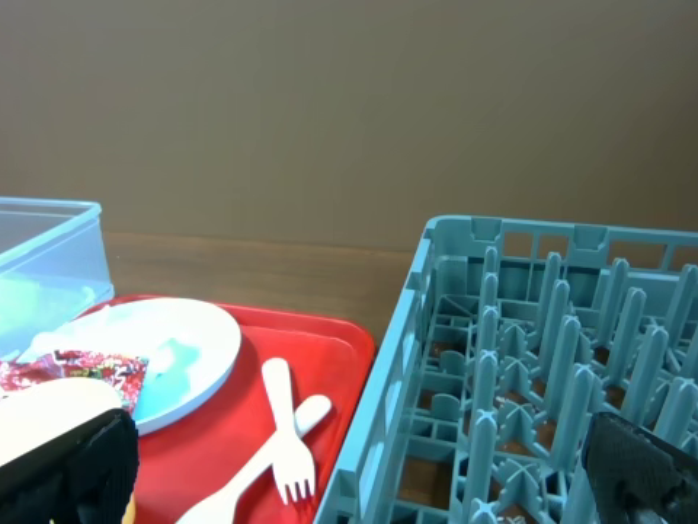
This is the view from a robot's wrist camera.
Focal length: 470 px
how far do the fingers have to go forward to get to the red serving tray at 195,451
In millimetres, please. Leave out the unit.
171

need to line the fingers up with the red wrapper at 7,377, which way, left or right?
left

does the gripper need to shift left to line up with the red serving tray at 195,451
Yes

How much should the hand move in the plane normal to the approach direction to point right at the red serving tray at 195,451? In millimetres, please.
117 left, 187 down

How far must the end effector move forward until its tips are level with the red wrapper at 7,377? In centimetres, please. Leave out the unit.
21.5

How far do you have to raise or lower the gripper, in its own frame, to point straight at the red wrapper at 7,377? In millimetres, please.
159 down

